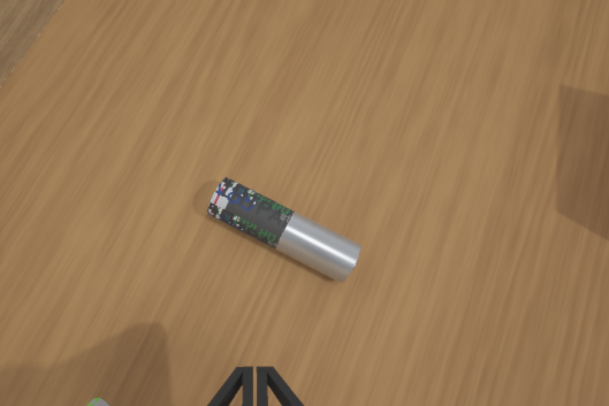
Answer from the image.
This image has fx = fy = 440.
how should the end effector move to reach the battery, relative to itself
0.013 m to the right, 0.002 m up and 0.073 m forward, gripper frame.

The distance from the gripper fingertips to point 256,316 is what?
The gap is 0.072 m.

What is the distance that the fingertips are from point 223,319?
That's about 0.072 m.

